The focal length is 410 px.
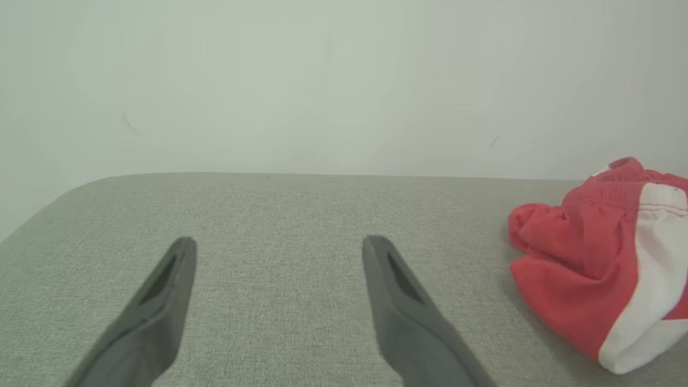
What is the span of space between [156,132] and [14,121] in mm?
239

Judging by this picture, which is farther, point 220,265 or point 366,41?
point 366,41

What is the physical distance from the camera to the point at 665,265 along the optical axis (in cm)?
24.1

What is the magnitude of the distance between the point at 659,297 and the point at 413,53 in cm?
48.1

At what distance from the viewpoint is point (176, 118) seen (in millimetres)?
626

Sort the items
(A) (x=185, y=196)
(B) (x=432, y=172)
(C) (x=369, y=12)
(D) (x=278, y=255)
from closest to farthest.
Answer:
(D) (x=278, y=255), (A) (x=185, y=196), (C) (x=369, y=12), (B) (x=432, y=172)

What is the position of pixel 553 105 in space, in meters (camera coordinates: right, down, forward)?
(0.312, -0.131, 0.684)

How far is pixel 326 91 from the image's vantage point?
63.8cm

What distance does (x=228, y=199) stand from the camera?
0.420 m

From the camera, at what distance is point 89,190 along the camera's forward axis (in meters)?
0.457

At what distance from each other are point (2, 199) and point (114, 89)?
313 millimetres

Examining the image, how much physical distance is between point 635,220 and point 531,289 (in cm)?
7.0

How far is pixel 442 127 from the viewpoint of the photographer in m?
0.680

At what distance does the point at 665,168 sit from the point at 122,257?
83.0cm

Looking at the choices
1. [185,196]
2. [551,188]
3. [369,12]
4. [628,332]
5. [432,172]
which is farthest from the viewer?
[432,172]

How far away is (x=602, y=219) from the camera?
0.272 m

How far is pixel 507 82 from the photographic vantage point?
663 mm

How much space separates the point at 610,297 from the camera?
24.1 cm

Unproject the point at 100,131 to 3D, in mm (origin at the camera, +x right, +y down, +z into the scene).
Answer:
(-395, -105, 619)

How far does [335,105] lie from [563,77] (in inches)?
13.21

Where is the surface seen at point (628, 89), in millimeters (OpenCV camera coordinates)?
(419, -153, 686)

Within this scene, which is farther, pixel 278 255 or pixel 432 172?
pixel 432 172

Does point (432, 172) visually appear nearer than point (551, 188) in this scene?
No
